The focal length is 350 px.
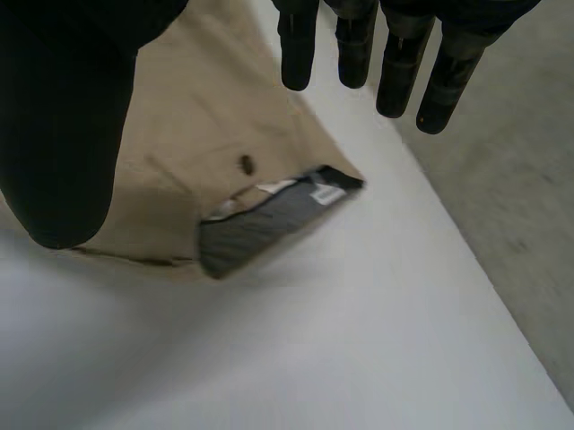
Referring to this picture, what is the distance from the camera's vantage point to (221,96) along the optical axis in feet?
1.09

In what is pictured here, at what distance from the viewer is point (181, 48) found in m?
0.33

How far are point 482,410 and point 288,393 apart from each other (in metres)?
0.27

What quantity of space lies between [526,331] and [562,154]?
0.30m

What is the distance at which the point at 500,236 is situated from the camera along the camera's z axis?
2.053 feet

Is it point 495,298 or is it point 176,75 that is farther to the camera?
point 495,298

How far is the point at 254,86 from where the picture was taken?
1.124 feet

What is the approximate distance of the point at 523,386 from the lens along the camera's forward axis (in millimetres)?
484

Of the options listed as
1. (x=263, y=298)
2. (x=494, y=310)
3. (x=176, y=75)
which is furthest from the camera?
(x=494, y=310)

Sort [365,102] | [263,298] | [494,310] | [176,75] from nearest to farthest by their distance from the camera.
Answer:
[263,298], [176,75], [494,310], [365,102]

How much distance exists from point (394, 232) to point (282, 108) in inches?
9.82

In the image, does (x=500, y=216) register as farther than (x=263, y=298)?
Yes

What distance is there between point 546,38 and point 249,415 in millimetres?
726

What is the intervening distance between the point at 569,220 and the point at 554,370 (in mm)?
243

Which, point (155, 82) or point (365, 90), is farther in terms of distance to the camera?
point (365, 90)

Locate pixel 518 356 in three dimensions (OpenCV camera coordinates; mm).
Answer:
(359, 220, 534)

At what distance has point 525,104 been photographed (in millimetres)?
605

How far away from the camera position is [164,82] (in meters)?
0.31

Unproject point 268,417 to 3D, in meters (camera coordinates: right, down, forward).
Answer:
(-0.009, 0.120, 0.205)

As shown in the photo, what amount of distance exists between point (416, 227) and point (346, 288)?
28.3 centimetres

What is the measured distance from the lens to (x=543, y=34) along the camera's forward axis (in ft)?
1.94

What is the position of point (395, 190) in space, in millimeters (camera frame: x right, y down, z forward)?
(183, -36, 583)

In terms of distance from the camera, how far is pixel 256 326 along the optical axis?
23.9cm
